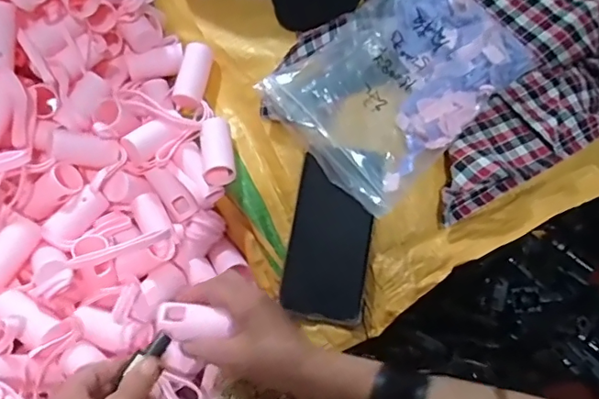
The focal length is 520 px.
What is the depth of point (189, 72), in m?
0.537
